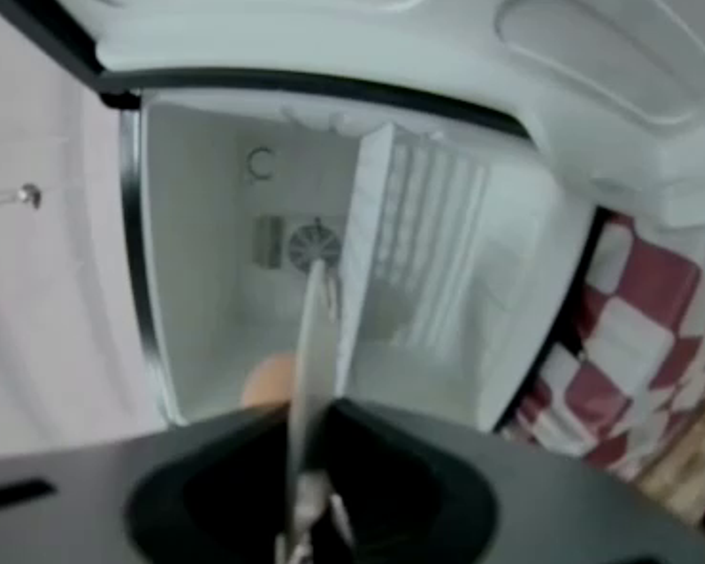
### Work out how far the point at 545,138 is from the camera's viewpoint. Use metres.
Maybe 0.133 meters.

### What's the depth to the point at 572,211 in metres?
It's roughly 0.268 meters from the lens.

### Work out whether the point at 383,138 or the point at 532,169 is the more distant one.
The point at 532,169 is further.

### Checking: how far is the point at 241,333 from my camera right now in metres?
Around 0.477 meters.

### Length of the straight line joining the point at 383,138 and the point at 453,360 in metres?
0.360 meters

